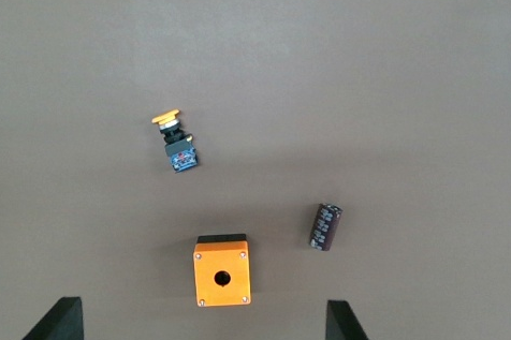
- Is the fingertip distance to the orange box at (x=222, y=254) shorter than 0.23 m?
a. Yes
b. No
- b.
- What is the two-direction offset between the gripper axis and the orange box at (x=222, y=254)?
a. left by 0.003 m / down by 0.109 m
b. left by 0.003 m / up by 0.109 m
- a.
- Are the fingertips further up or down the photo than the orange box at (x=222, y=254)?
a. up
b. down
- b.
